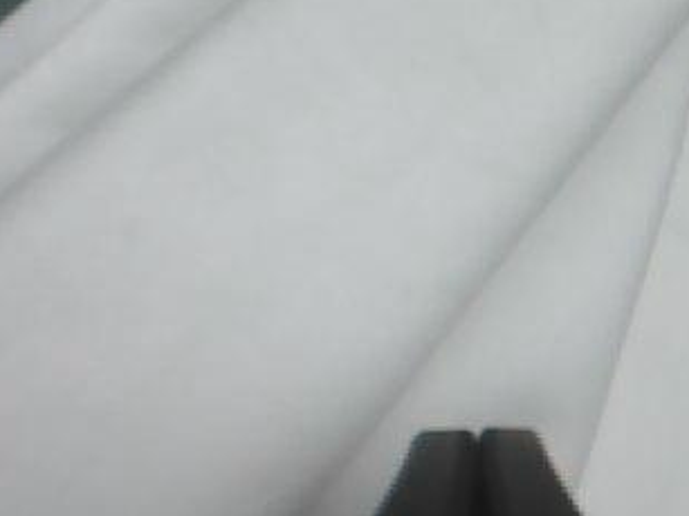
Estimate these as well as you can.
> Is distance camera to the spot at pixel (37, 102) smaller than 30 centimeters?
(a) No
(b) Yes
b
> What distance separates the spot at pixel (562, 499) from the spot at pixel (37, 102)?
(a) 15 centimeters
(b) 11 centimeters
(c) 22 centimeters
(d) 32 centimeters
b
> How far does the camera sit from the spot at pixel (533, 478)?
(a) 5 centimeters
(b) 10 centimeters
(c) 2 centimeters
b
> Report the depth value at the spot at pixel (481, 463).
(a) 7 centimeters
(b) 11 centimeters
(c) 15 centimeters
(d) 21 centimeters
b
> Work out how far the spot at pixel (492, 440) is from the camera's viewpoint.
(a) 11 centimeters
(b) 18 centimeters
a
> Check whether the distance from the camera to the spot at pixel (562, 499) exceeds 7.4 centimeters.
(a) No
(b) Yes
b
